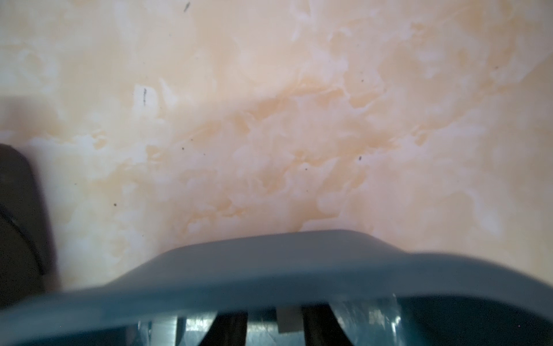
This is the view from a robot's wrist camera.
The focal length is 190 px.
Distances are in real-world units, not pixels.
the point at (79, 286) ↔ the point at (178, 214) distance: 6.2 centimeters.
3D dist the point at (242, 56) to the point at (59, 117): 9.8 centimeters.
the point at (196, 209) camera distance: 10.0 centimeters.
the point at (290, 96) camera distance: 10.0 centimeters.
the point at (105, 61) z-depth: 9.9 centimeters.
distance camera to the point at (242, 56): 10.0 centimeters.
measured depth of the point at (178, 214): 10.0 centimeters.
